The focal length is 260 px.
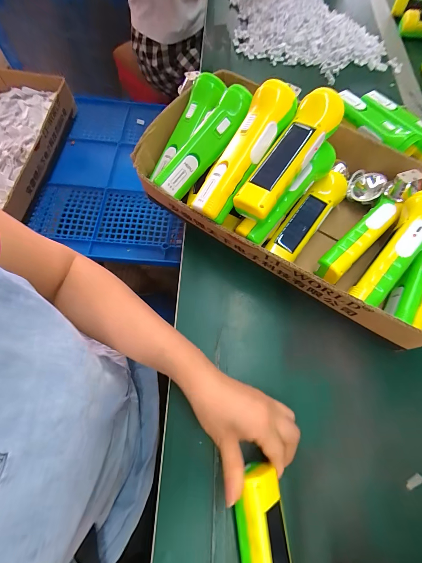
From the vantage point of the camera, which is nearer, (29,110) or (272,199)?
(272,199)

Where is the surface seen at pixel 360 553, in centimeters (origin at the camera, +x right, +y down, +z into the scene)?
(14.6, 26.6, 25.8)

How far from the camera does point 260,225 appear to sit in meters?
0.30

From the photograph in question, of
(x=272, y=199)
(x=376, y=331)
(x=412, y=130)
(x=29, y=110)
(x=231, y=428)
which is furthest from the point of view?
(x=29, y=110)

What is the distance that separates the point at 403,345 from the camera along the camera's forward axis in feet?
1.00

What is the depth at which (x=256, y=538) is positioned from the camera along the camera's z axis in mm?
221

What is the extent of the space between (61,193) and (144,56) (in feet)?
1.51

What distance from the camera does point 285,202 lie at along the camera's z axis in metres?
0.31

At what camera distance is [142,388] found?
43.0 cm

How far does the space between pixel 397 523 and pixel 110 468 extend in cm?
30.3

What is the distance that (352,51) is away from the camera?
0.55m

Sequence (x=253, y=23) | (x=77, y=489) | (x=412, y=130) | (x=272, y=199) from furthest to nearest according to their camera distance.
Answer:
(x=253, y=23), (x=412, y=130), (x=272, y=199), (x=77, y=489)

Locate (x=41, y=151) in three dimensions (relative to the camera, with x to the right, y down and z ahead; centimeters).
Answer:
(-38.4, -29.4, 59.9)

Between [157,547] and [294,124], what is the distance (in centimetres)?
48.0

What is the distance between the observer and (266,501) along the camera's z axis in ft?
0.75

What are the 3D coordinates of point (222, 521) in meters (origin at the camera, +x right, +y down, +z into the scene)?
(0.011, 0.243, 0.268)

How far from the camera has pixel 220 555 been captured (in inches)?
10.23

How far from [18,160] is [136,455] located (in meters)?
0.64

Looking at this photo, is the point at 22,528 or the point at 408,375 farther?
the point at 408,375

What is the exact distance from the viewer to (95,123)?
0.73 metres

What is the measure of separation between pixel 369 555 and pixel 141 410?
1.041 ft

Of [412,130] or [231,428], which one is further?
[412,130]

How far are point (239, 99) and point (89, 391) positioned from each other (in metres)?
0.37
